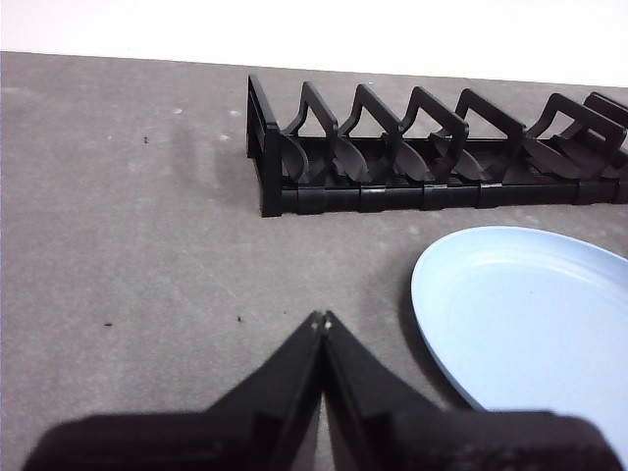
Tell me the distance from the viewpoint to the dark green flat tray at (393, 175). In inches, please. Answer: I can't see the dark green flat tray here.
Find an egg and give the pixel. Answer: No egg in view, so I can't say.
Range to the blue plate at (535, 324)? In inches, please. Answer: 11.5 inches
